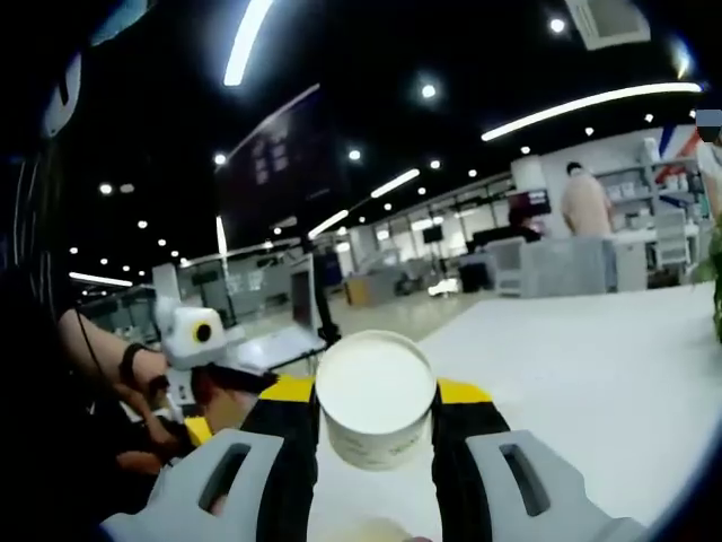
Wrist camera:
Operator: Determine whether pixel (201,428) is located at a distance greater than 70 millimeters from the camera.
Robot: yes
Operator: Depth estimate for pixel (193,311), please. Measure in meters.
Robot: It's 0.212 meters away.
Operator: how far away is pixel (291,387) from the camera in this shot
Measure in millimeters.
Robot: 91 millimeters or so.
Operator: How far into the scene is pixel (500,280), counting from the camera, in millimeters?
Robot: 2114 millimeters.
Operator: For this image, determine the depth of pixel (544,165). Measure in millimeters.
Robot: The depth is 3639 millimeters.
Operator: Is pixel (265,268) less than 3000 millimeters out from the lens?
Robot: no
